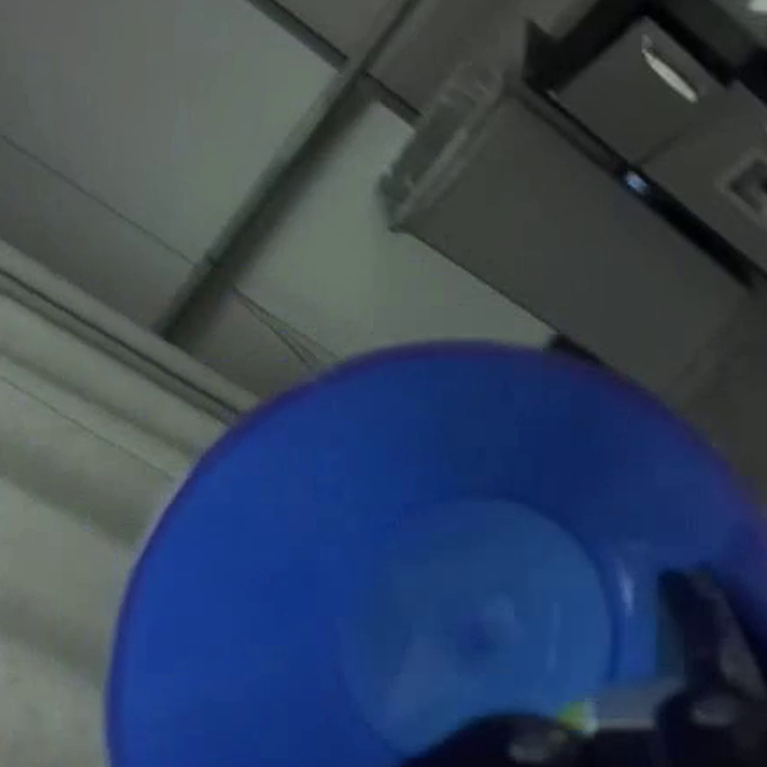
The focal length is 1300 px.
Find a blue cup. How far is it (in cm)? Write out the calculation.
Pixel: (419, 536)
Endpoints: (108, 684), (736, 478)
Apparent span = √((736 − 108)² + (684 − 478)²) = 661 px
True span ≈ 8.3 cm
Depth = focal length × true span / apparent span = 1300 × 8.3 / 661 = 16.3 cm
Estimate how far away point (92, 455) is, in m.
2.017
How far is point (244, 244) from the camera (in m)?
3.191
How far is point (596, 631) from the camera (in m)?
0.172
